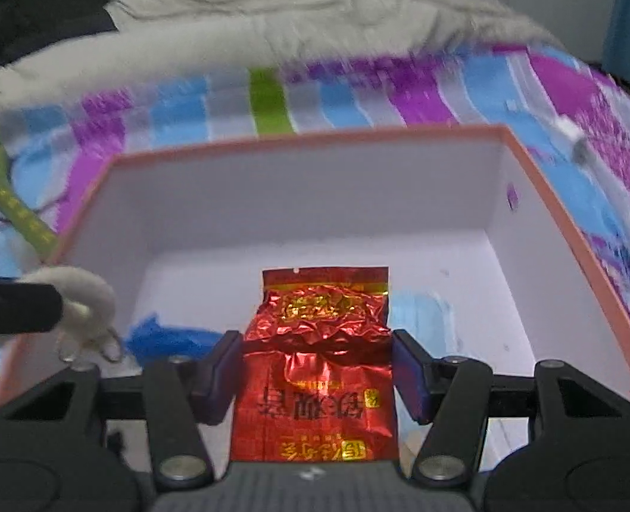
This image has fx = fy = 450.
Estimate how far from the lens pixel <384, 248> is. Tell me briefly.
The depth is 402 millimeters.
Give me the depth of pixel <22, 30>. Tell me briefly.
Maybe 788 millimeters.
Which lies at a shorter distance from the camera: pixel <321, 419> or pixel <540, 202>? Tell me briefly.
Pixel <321, 419> is closer to the camera.
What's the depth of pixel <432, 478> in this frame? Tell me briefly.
The camera is 61 millimeters from pixel <432, 478>.
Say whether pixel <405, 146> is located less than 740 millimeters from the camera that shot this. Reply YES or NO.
YES
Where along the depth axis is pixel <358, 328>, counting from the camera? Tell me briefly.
Estimated at 155 millimeters.
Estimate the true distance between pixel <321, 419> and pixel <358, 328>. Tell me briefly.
Close to 37 millimeters.
